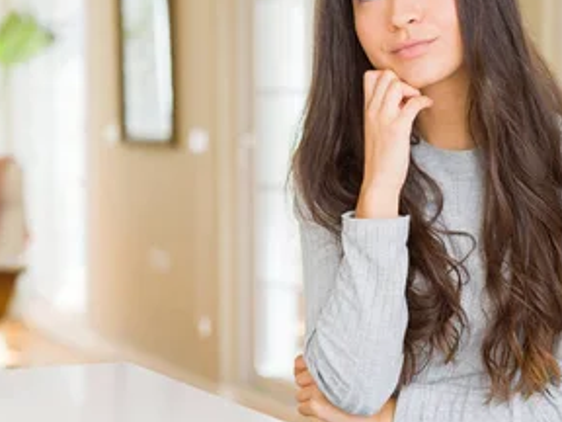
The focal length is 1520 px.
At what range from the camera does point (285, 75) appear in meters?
5.79

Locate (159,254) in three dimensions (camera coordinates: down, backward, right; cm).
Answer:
(20, -687, -55)

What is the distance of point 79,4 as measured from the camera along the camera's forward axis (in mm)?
8212

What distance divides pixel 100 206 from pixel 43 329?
1.25 m

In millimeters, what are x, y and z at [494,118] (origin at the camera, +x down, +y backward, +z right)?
(-99, -1632, 229)

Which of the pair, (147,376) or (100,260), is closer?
(147,376)

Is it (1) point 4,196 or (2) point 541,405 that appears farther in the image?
(1) point 4,196

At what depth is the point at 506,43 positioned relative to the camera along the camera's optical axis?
1.64 m

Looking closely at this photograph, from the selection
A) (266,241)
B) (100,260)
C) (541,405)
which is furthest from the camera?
(100,260)

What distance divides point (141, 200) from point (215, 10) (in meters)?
1.27

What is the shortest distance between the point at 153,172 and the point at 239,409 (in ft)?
18.0

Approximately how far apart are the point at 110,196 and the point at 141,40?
94 centimetres

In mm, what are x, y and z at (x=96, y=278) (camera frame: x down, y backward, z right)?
(343, -7747, -939)

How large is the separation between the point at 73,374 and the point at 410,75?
491 mm

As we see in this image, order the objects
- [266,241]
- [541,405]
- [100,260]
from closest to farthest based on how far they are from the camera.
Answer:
[541,405], [266,241], [100,260]

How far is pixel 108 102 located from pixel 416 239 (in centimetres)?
591

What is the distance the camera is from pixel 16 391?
5.09 feet

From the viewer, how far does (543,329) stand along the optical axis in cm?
157

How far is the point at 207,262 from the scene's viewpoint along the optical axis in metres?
6.29

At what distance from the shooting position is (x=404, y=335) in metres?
1.64

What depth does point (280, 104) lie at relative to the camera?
19.2 feet

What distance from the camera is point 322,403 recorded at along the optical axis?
1.64 metres

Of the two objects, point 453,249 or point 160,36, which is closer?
point 453,249
